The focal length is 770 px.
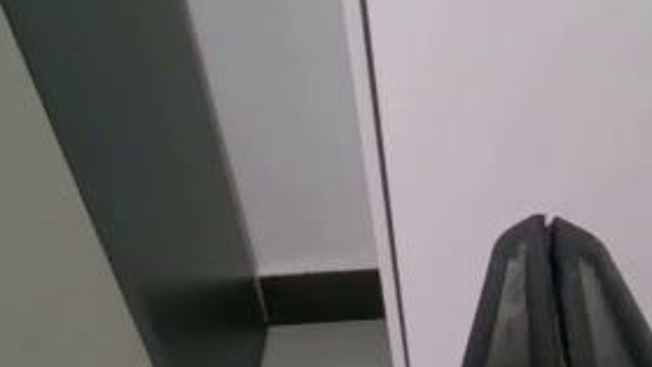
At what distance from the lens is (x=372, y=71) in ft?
1.462

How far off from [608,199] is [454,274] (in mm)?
117

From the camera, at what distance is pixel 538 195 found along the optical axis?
1.551 ft

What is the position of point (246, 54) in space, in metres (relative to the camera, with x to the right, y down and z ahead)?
(-0.065, -0.113, 0.729)

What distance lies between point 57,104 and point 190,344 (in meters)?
0.244

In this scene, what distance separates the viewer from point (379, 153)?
0.471 m

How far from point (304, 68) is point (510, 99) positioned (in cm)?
31.9

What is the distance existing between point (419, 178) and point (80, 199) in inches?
8.26

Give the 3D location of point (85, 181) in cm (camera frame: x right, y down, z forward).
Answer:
(-14.3, 0.1, 50.9)

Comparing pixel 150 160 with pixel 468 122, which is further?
pixel 150 160

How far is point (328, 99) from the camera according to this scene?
74.1 cm

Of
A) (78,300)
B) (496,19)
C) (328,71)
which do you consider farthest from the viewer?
(328,71)

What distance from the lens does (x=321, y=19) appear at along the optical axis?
0.703 m

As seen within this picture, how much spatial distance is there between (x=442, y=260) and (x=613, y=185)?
12.4 cm

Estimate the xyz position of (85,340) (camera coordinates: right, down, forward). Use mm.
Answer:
(-167, 113, 577)

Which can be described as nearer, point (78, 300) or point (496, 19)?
point (496, 19)

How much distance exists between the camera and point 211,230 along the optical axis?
0.730 m

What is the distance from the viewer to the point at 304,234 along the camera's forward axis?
0.829 metres

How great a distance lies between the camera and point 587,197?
1.541 feet

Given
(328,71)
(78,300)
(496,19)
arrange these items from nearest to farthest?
(496,19), (78,300), (328,71)

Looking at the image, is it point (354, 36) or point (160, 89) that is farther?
point (160, 89)

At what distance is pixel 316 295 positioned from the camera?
2.834 feet

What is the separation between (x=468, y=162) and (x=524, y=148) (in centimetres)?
3.5
